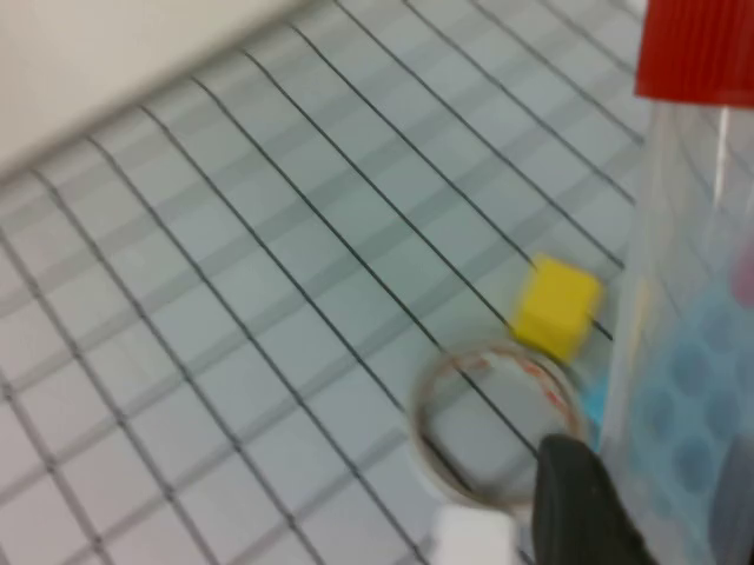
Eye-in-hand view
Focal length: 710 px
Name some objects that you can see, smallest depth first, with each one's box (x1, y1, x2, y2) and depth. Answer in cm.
1. white plastic object: [431, 505, 521, 565]; 32.9 cm
2. blue object: [581, 374, 608, 451]; 37.8 cm
3. yellow cube: [511, 254, 602, 361]; 38.0 cm
4. beige tape roll: [408, 340, 588, 519]; 38.4 cm

